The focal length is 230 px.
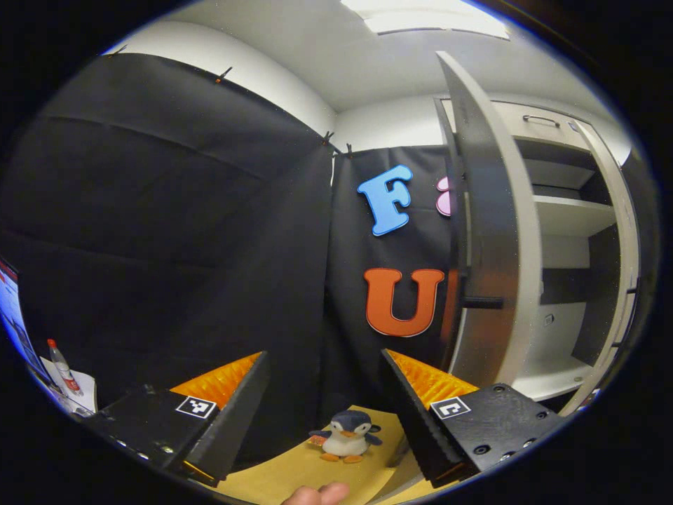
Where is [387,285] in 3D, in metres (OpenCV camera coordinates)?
(0.214, 0.158, 0.914)

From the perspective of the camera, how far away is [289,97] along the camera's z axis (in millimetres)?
1535

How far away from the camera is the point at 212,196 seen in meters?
0.571

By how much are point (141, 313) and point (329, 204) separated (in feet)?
3.089

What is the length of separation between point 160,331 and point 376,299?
2.653ft

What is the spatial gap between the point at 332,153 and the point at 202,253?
907mm

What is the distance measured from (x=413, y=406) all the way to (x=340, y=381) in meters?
1.051

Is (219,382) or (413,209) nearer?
(219,382)

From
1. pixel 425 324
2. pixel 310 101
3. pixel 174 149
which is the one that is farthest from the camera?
pixel 310 101

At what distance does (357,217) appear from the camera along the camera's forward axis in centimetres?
106.4

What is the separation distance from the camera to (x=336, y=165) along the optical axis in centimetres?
117.4

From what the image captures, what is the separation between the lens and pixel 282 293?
795 millimetres

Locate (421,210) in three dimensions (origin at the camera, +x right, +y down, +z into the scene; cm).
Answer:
(37.8, -21.3, 92.7)

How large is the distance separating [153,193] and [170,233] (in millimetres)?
132

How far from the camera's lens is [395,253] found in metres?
0.945

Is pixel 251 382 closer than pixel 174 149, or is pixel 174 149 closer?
pixel 251 382

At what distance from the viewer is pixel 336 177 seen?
1.145 metres

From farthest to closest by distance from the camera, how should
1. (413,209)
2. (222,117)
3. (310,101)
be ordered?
(310,101)
(413,209)
(222,117)

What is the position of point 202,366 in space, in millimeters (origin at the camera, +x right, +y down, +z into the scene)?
(-412, 404, 523)

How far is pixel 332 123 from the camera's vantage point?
207.4 centimetres

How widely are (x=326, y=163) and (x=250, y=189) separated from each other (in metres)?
0.524

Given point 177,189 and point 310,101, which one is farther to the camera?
point 310,101

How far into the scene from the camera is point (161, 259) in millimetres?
456
